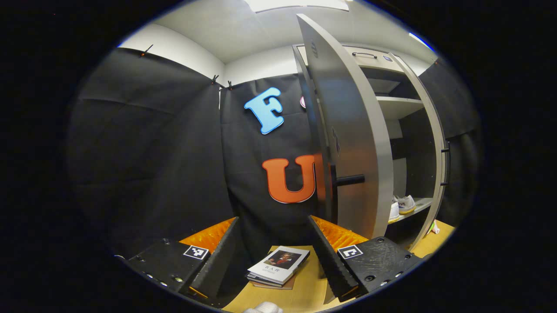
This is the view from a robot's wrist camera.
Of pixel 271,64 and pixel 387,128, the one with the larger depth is pixel 271,64.
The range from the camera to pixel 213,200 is 70.3 cm.
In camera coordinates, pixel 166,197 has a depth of 46.6 cm.
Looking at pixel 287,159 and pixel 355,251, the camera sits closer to pixel 355,251.
